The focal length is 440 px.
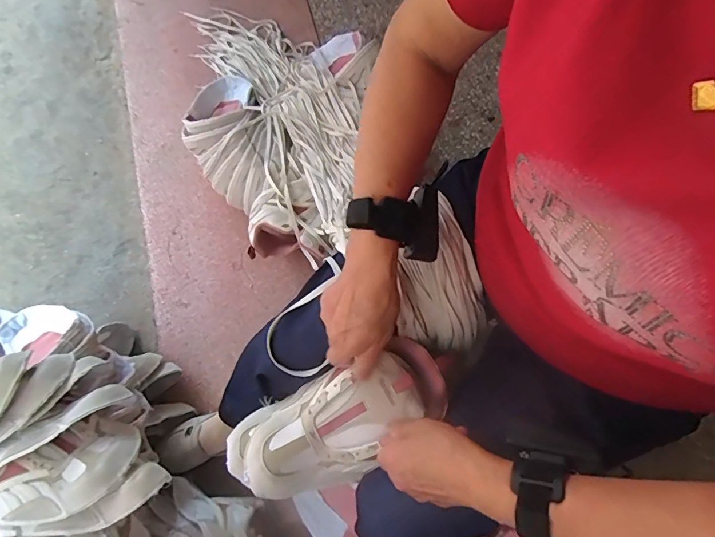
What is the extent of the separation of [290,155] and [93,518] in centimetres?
68.0

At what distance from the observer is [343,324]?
41.5 centimetres

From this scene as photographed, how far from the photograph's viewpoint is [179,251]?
1012 mm

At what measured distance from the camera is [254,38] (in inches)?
46.33

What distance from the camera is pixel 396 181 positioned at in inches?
15.07

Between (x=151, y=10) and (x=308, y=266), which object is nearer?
(x=308, y=266)

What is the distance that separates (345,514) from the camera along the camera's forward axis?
0.751 metres

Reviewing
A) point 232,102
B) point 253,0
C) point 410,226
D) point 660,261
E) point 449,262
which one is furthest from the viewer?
point 253,0

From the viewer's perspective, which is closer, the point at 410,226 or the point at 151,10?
the point at 410,226

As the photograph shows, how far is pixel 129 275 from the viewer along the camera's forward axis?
1.032 metres

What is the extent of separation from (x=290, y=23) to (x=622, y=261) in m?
1.287

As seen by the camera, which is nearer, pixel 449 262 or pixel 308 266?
pixel 449 262

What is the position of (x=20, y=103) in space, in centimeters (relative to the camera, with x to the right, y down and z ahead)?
(-98.2, -48.1, 129.3)

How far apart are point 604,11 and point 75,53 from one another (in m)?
1.540

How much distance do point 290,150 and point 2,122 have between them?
3.246 feet

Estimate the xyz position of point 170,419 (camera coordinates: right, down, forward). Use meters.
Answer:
(-0.361, 0.292, 0.856)

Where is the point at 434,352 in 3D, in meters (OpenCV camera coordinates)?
(0.091, 0.100, 0.526)

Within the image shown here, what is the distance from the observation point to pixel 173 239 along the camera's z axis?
1.025 metres

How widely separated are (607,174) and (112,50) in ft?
4.922

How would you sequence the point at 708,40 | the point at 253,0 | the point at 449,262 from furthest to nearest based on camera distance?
the point at 253,0 > the point at 449,262 > the point at 708,40

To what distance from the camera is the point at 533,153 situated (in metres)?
0.251

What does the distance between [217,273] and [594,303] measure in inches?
33.20

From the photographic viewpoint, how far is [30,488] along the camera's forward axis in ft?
1.741
